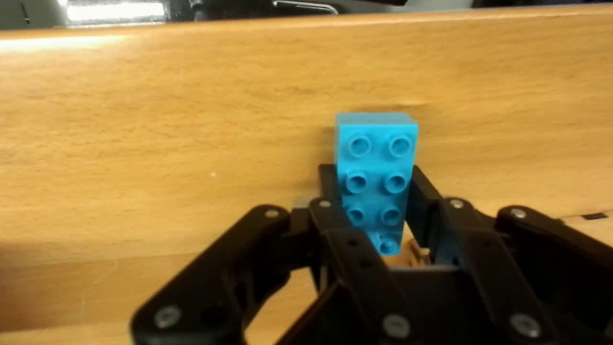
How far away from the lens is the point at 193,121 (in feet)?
0.56

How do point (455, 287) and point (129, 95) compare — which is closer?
point (455, 287)

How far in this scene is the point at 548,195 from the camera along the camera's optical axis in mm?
202

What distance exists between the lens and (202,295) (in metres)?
0.08

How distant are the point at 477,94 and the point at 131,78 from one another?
16.6 centimetres

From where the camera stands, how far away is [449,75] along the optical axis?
0.557 feet

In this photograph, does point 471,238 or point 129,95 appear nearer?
point 471,238

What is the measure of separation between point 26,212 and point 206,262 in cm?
15.3

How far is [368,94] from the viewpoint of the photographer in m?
0.17

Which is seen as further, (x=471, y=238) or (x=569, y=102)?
(x=569, y=102)

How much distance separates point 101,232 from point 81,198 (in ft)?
0.07

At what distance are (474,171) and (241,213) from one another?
0.13 m

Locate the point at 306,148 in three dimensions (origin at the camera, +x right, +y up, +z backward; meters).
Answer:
(-0.001, 0.013, -0.181)

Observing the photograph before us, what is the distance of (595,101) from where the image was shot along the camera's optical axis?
180 millimetres

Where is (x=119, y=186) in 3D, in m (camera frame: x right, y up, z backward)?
(-0.098, -0.006, -0.184)

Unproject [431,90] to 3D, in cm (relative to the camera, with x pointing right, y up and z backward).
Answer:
(6.0, 4.1, -17.2)

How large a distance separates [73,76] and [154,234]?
88mm

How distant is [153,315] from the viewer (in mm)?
76

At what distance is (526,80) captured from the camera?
173 millimetres

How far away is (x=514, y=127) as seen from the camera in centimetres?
18.3

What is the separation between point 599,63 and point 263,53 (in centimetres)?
16.3
